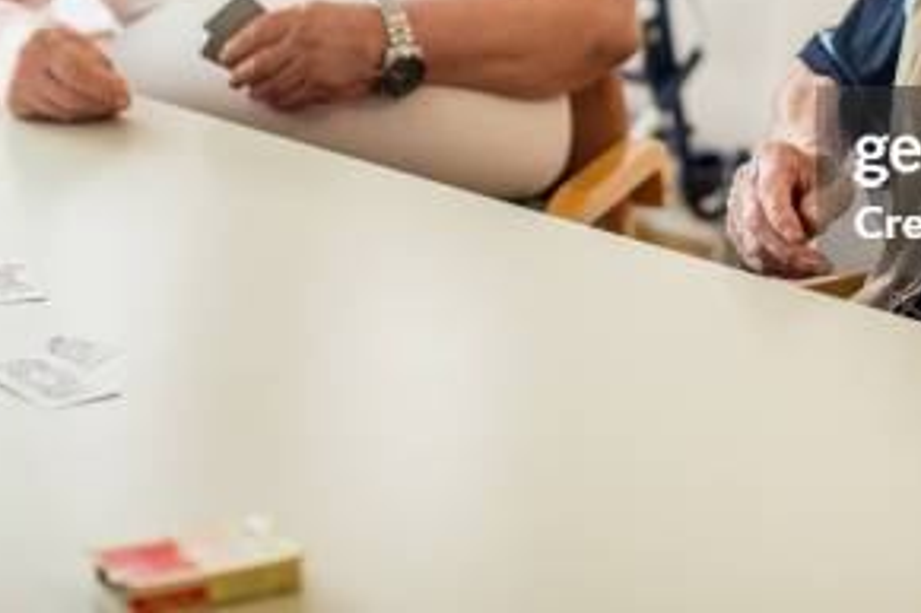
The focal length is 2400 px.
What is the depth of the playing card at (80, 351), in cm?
184.5
